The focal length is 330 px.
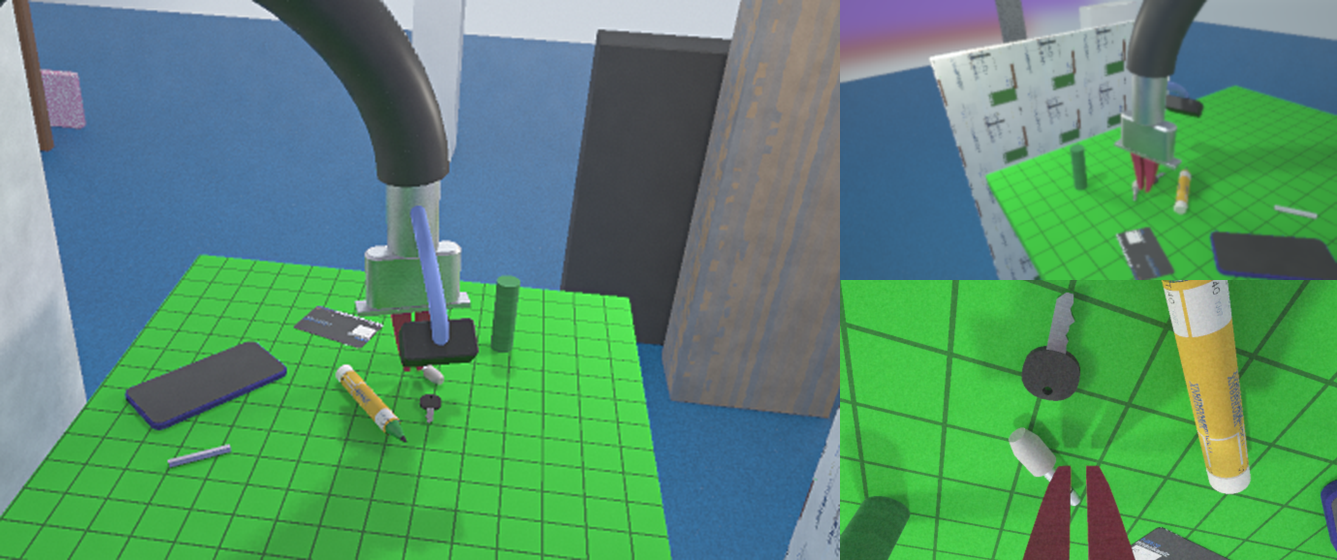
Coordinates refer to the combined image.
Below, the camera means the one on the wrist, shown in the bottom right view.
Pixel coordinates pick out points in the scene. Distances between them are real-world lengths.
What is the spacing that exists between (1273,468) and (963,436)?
0.149 metres

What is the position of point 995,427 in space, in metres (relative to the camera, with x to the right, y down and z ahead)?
(-0.041, 0.003, 0.147)

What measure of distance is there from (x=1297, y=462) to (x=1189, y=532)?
0.073 metres

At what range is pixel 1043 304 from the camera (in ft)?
0.369

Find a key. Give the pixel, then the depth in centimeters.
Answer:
(1054,357), 12.1 centimeters

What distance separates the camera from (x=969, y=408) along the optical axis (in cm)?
14.0

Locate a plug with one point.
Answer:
[1036,456]

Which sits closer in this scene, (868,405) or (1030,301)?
(1030,301)

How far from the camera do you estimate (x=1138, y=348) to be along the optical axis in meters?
0.122

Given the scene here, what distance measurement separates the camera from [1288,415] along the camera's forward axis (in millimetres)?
141

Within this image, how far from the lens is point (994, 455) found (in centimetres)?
15.7

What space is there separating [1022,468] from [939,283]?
0.089 metres

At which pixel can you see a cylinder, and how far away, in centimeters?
[861,550], 15.5 centimeters

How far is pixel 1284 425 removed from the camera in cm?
14.4

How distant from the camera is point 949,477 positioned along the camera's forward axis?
167 millimetres

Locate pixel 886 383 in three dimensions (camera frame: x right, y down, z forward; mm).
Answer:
(-80, -15, 133)

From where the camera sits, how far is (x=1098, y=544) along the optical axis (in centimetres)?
11.3

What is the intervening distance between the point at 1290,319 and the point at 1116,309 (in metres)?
0.061

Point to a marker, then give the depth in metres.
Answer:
(1209, 359), 0.105 metres
